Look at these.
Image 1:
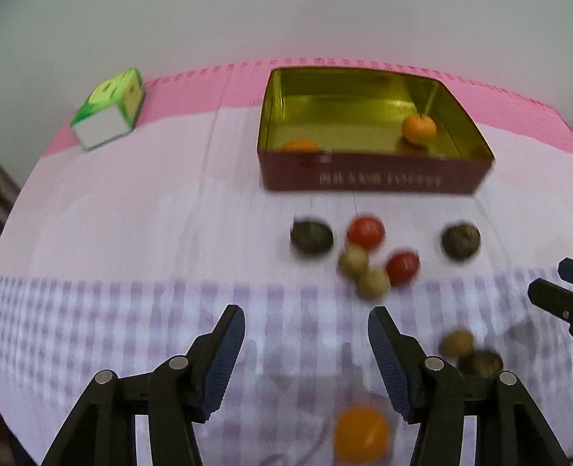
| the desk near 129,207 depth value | 9.7 inches |
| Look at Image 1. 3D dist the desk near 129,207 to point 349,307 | 9.3 inches |
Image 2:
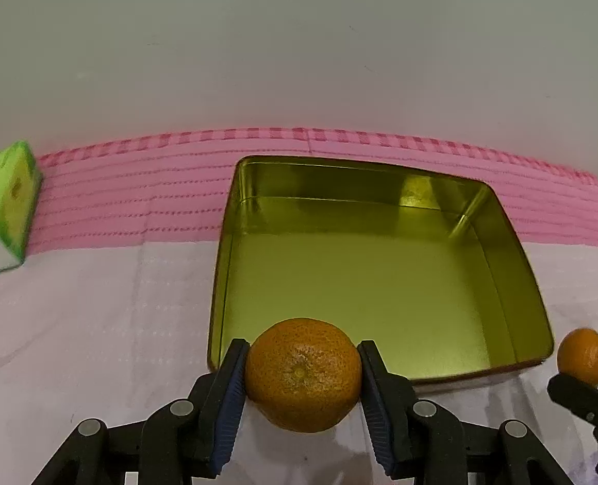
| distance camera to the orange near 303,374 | 3.6 inches |
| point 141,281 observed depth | 8.6 inches |
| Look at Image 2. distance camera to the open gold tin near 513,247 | 8.7 inches |
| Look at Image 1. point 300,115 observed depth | 12.2 inches |
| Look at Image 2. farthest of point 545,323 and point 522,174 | point 522,174 |
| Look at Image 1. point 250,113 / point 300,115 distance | 2.5 inches |
